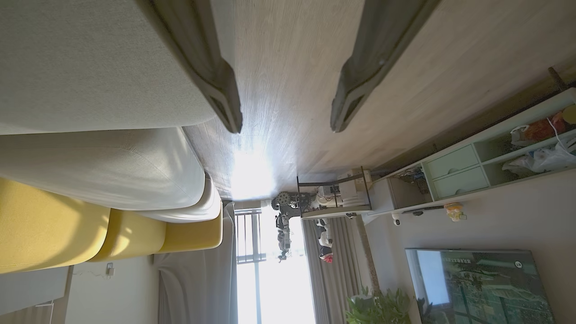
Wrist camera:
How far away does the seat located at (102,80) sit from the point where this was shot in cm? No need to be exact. 33
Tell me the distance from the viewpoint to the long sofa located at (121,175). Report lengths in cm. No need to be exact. 77
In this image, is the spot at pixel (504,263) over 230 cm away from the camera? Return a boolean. false
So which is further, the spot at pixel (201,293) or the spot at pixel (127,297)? spot at pixel (201,293)
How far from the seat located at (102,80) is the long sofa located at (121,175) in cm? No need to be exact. 56
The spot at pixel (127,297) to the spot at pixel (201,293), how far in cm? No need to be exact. 111
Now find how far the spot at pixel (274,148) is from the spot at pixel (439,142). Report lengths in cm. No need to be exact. 143
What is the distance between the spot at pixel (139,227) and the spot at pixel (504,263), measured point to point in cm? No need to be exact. 273
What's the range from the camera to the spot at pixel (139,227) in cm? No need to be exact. 179
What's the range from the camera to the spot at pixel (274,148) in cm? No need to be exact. 162
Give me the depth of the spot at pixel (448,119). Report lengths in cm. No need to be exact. 148
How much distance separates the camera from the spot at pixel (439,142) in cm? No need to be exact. 192
